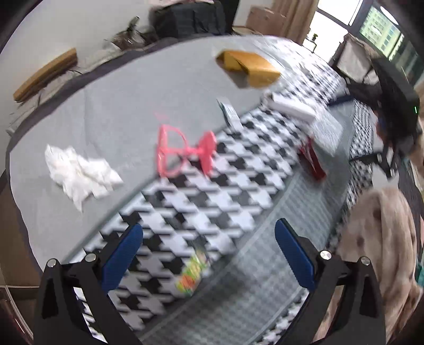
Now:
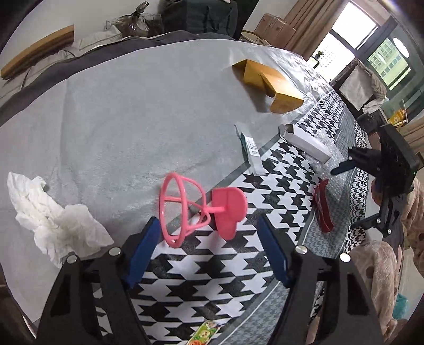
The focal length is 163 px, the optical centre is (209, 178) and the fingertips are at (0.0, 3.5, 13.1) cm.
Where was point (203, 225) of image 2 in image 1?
[191, 167]
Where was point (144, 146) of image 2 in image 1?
[146, 123]
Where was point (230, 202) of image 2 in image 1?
[207, 145]
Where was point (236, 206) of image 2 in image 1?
[210, 146]
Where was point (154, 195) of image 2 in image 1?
[154, 151]
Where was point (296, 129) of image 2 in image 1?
[276, 96]
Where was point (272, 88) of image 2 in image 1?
[245, 67]
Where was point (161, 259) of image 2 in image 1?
[157, 193]
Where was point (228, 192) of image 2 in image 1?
[205, 138]
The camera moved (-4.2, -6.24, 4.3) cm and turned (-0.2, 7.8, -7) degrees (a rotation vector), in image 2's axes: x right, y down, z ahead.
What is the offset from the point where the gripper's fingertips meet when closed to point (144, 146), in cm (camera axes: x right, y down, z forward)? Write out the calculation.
In image 1: (146, 123)
Lens distortion: too large to triangulate
Depth by eye ≈ 16.2 cm
Right of the camera ≈ -6.9 cm
Down from the camera ≈ -3.3 cm
Offset = (right, down, depth) - fingertips = (-6.9, -3.3, 16.2) - (0.0, 3.5, 13.1) = (-6.9, -6.8, 3.1) cm
If I closed now, would that point be between the fingertips? no
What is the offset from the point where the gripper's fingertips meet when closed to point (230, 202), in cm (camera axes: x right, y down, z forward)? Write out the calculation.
In image 1: (207, 145)
Lens distortion: small
With the camera's turn undone = (207, 145) rotated by (0.2, -7.8, 7) degrees = (189, 143)
Disparity in y = 143 - 202 = -59 px
Pixels from centre = 143 - 178 = -35 px
Depth = (focal length * move down - pixels from centre * move ahead) / disparity = (163 * (-6.24) - (-35) * 4.3) / (-59) = (-1017.12 - (-150.5)) / (-59) = -866.62 / (-59) = 14.7 cm
Right of the camera = (x - centre x) * depth / focal length = (230 - 209) * 14.7 / 163 = 1.9 cm
Down from the camera = (y - centre y) * depth / focal length = (202 - 178) * 14.7 / 163 = 2.2 cm
Offset = (right, down, depth) - fingertips = (1.9, 2.2, 14.7) - (0.0, 3.5, 13.1) = (1.9, -1.3, 1.6) cm
If I closed now, would that point be between the fingertips? no
